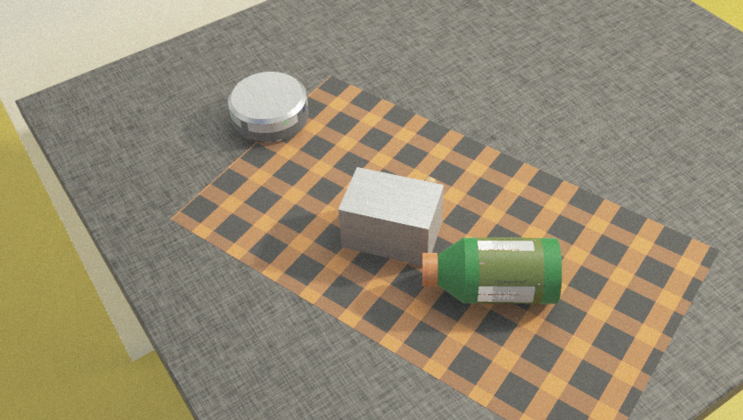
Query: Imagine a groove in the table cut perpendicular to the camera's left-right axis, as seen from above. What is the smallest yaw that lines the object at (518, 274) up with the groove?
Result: 86°.
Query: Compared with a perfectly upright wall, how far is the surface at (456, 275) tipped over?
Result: 34°.
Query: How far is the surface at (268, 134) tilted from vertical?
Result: 0°.
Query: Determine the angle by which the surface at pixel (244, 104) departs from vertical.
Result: 90°.
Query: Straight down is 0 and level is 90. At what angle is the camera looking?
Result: 41°.
